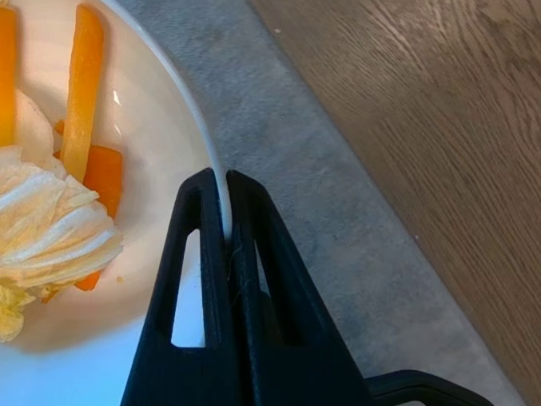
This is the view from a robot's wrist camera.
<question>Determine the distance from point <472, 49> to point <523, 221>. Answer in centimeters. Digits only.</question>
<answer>25.9</answer>
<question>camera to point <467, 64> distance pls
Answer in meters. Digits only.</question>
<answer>0.739</answer>
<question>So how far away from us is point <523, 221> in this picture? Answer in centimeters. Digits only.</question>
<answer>80.9</answer>
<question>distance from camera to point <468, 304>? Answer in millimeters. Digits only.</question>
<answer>871</answer>
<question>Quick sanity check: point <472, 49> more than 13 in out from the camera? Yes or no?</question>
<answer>yes</answer>
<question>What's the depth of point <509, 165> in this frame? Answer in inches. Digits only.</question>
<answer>30.8</answer>
